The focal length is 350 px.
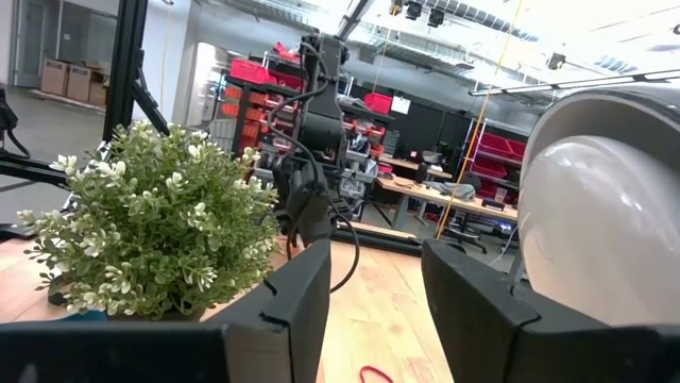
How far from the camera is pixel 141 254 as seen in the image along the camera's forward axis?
174mm

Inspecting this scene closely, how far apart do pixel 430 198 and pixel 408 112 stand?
2616 millimetres

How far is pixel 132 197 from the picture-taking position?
6.95 inches

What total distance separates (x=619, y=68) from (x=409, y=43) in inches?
98.76

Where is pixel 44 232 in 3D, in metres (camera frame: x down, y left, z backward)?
(0.020, 0.155, -0.177)

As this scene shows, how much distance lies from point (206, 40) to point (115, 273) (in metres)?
5.023

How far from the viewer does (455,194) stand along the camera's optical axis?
2.600 metres

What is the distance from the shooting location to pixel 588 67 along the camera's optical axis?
13.771 feet

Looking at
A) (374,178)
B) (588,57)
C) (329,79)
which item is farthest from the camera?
(588,57)

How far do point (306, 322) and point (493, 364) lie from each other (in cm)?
3.7

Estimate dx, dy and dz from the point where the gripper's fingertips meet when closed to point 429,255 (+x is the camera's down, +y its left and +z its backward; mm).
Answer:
(-1, -15, 11)

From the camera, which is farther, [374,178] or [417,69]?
[417,69]

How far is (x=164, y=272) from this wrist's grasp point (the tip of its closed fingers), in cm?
11.9

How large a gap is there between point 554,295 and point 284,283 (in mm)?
83

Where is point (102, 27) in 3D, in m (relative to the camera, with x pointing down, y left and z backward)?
(-2.227, 3.193, -4.549)

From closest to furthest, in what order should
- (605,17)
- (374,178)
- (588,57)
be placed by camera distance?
(374,178) < (605,17) < (588,57)

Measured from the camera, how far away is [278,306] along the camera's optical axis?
6.3 cm

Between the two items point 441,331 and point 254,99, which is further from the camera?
point 254,99

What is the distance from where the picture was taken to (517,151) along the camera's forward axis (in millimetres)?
4996

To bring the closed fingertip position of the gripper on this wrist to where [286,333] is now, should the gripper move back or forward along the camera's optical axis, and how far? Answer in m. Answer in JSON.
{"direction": "back", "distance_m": 0.052}

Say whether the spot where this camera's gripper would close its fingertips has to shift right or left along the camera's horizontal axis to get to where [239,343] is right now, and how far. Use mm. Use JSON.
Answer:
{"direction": "left", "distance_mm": 22}

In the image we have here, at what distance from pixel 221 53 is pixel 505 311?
5.085 meters

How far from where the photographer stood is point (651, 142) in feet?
0.228

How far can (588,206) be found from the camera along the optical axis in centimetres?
8.4

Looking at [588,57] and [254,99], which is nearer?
[254,99]

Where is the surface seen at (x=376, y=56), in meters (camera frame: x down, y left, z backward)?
(-1.840, -0.479, -4.616)

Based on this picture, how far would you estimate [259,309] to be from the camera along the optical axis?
63 millimetres
